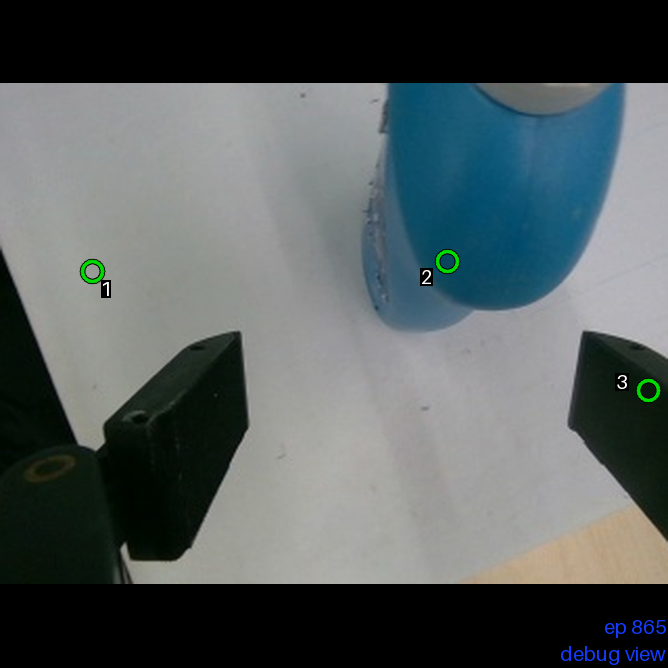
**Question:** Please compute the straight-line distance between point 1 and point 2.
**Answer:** ~22.6 centimeters.

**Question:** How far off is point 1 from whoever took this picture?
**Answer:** ~26.2 centimeters.

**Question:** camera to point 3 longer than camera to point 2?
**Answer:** No.

